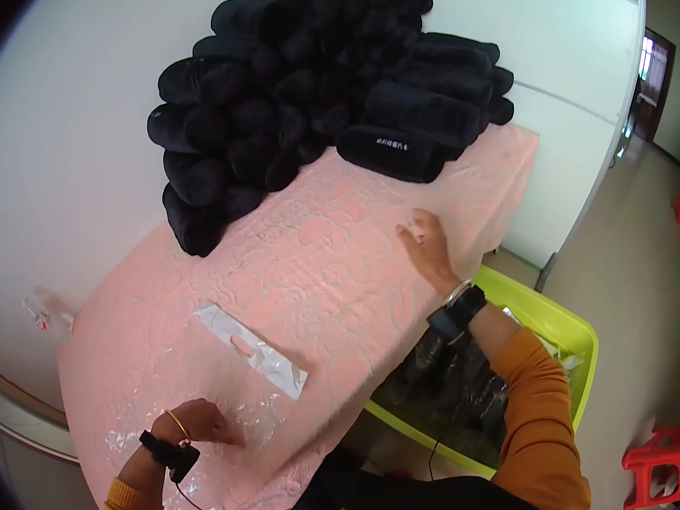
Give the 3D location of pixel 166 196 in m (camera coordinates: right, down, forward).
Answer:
(-0.511, -0.173, 0.686)

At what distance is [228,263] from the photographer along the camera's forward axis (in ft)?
1.970

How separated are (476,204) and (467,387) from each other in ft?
1.685

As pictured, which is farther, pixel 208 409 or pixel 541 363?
pixel 208 409

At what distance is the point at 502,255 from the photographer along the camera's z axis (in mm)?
1296

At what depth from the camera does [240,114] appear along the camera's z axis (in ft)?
1.776

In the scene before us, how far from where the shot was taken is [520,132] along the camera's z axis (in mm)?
781

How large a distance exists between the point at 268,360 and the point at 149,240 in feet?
2.016

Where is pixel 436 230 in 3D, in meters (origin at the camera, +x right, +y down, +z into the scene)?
(0.155, -0.041, 0.429)

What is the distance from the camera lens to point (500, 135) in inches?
30.36

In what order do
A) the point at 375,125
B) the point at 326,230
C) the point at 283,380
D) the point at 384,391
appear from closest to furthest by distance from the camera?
the point at 283,380 → the point at 326,230 → the point at 375,125 → the point at 384,391

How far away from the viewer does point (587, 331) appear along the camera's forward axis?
0.581 metres

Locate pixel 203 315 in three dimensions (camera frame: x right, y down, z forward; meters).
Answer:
(-0.283, 0.121, 0.512)

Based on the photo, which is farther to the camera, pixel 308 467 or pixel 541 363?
pixel 308 467

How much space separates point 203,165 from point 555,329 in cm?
113.3

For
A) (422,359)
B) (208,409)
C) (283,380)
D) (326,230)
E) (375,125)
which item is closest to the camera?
(208,409)

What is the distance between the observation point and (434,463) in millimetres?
769

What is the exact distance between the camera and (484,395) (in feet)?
2.133

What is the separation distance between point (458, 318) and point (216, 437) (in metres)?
0.420

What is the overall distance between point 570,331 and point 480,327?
0.637m

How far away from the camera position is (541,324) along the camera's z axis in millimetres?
752

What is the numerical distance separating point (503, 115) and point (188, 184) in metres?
0.991

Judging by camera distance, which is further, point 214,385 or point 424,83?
point 424,83
